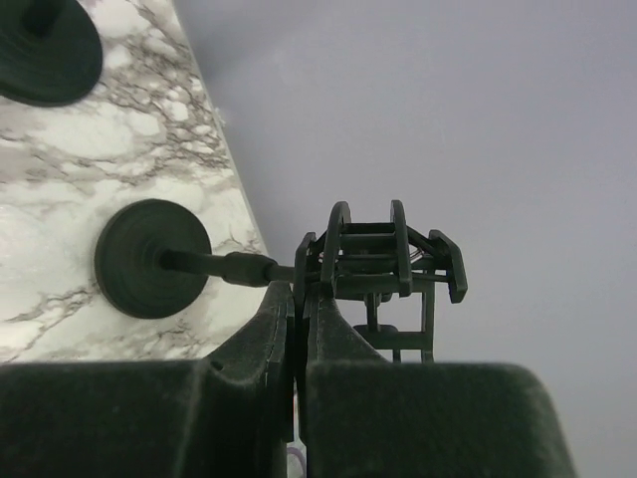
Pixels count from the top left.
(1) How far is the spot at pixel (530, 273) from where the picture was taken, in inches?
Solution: 14.5 inches.
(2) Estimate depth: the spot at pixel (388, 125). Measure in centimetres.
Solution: 38.4 centimetres.
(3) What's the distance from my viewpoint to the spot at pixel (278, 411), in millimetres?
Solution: 67 millimetres.
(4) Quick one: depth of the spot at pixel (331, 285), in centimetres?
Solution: 12.8 centimetres.
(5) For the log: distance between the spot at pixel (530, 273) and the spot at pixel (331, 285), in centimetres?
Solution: 30.9 centimetres.
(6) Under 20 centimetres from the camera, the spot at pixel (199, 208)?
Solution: No.
